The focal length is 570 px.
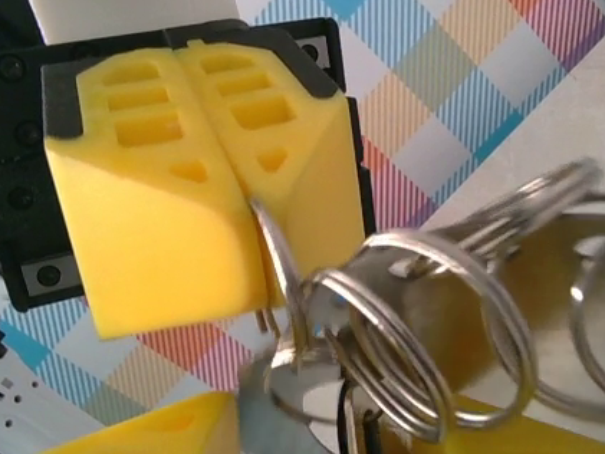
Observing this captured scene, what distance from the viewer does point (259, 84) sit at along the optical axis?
104 mm

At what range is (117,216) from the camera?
0.08 meters

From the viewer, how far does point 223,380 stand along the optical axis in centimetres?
87.4

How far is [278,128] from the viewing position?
0.09 meters

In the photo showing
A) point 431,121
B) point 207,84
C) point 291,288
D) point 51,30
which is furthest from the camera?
point 431,121

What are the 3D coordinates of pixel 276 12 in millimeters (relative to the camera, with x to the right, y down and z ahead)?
(-32, -270, 698)

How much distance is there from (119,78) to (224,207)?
48 mm

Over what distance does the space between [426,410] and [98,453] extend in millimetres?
42

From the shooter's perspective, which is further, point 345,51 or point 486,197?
point 345,51

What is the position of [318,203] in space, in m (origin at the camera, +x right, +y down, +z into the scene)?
(0.002, -0.003, 0.082)

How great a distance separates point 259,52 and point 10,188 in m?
0.07

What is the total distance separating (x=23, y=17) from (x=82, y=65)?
3.86 inches

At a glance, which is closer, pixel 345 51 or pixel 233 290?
pixel 233 290

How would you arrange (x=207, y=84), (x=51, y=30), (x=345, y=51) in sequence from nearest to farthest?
(x=207, y=84) < (x=51, y=30) < (x=345, y=51)

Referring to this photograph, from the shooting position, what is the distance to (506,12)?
29.10 inches

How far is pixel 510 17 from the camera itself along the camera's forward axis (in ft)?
2.44

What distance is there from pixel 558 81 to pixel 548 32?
71 millimetres

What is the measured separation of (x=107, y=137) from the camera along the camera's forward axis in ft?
0.28

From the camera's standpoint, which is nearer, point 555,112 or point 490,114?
point 555,112

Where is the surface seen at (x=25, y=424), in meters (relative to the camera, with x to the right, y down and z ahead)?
(-0.220, 0.157, 0.456)

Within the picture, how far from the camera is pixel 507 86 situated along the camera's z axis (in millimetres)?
775

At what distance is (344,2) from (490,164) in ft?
0.92

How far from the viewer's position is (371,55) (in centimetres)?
73.3
